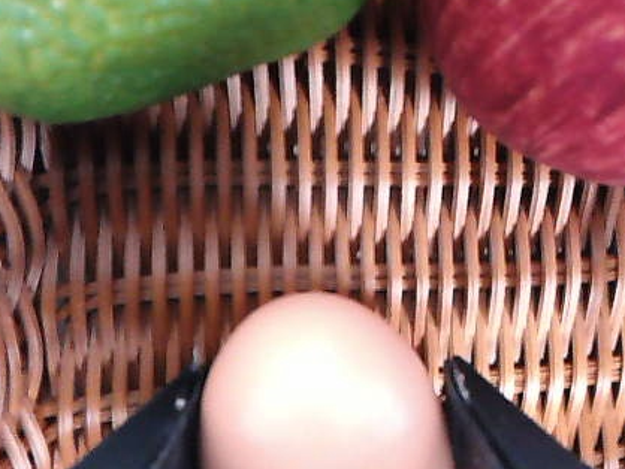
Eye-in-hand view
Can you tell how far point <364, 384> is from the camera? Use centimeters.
10.2 cm
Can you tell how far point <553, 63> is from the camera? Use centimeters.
7.6 cm
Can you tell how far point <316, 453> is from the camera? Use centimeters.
10.0 cm
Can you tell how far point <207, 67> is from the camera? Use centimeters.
9.7 cm
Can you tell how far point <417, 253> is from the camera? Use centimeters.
13.5 cm
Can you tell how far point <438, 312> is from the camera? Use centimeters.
13.8 cm
